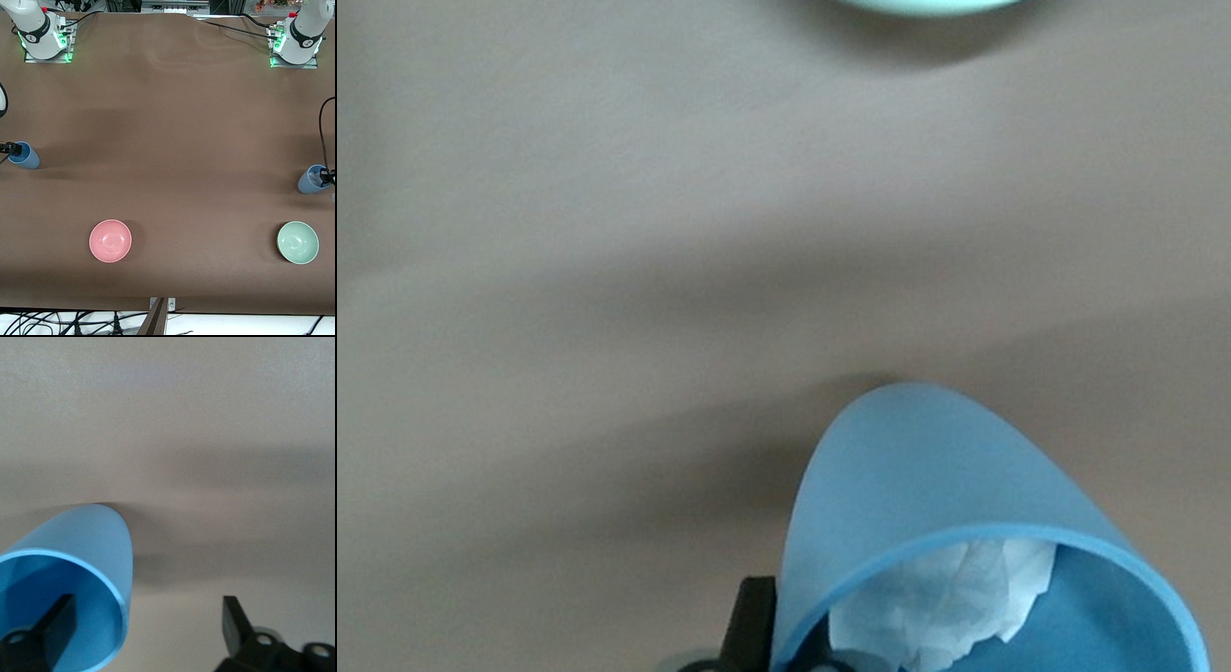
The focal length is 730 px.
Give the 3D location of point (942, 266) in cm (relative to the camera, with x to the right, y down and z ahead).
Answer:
(5.5, -2.4, 25.3)

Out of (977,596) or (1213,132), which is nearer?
(977,596)

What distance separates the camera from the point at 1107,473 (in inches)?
10.69

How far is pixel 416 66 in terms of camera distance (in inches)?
9.34

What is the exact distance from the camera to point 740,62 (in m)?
0.24

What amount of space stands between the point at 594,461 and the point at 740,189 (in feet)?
0.37

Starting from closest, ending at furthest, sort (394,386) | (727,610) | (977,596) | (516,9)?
(977,596) < (516,9) < (394,386) < (727,610)

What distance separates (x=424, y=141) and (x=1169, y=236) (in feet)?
0.84

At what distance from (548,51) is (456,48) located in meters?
0.03

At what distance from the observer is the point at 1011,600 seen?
0.18m

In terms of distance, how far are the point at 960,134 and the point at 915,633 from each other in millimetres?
158

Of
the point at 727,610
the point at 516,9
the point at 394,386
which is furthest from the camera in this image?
the point at 727,610

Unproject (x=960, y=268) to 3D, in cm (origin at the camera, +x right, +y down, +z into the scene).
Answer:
(6.2, -2.4, 25.3)

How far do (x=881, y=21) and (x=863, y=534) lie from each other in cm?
17.5

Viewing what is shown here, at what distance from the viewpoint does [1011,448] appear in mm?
164

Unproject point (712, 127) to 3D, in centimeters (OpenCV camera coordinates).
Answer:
(-2.3, -6.8, 24.2)

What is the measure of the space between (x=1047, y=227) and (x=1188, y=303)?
6.2 centimetres

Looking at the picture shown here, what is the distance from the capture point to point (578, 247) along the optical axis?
0.822 feet

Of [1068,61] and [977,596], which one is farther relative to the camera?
[1068,61]

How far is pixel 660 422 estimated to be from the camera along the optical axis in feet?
0.87

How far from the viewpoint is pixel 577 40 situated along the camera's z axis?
0.773 ft

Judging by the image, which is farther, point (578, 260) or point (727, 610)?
point (727, 610)

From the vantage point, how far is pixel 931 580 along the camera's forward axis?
0.18 m
